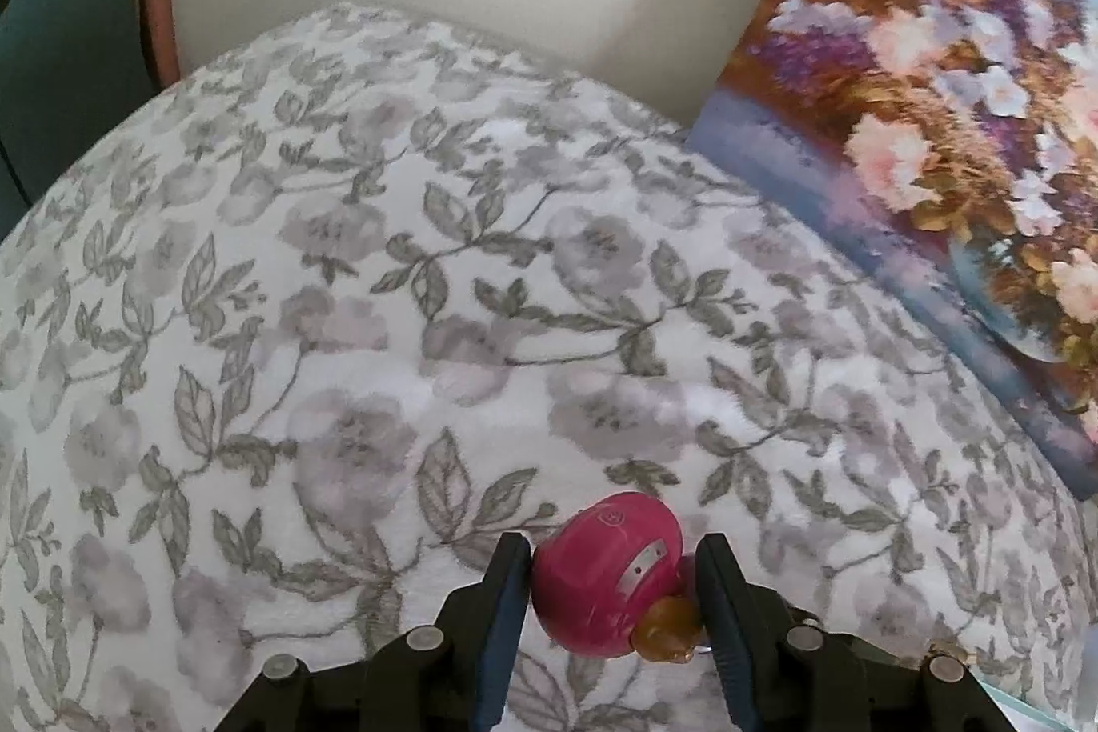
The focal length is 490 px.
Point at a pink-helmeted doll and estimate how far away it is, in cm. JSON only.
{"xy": [612, 577], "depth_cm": 9.8}
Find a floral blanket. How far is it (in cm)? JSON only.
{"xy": [390, 291], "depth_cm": 24.1}
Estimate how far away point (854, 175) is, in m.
0.315
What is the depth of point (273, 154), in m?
0.257
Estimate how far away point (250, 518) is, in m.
0.177
